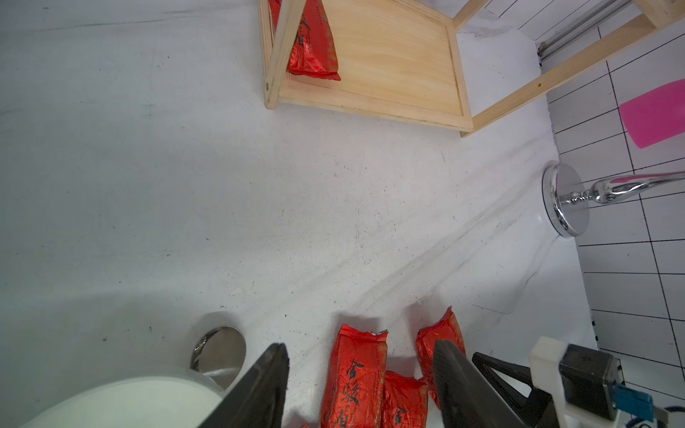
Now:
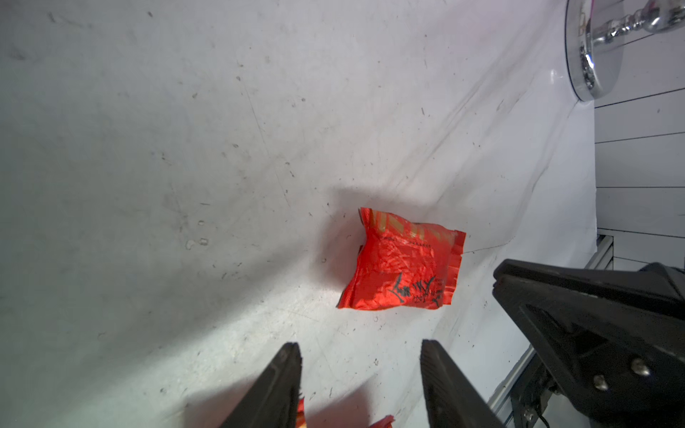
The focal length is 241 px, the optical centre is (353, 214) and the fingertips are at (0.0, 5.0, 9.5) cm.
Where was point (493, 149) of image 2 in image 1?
[495, 248]
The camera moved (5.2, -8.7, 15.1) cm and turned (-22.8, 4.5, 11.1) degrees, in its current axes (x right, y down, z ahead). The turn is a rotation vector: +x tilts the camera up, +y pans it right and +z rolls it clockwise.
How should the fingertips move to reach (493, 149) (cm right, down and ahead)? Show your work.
Match in image 1: (495, 248)
Lens distortion: small, but non-square pixels can throw off triangulation
Estimated depth ≈ 22.8 cm
Right of the camera ≈ 13.3 cm
Down from the camera ≈ -5.8 cm
Offset = (right, down, depth) - fingertips = (13.3, -5.8, 22.8) - (0.0, 5.0, 9.5) = (13.3, -10.8, 13.3) cm
Between the fingers? no
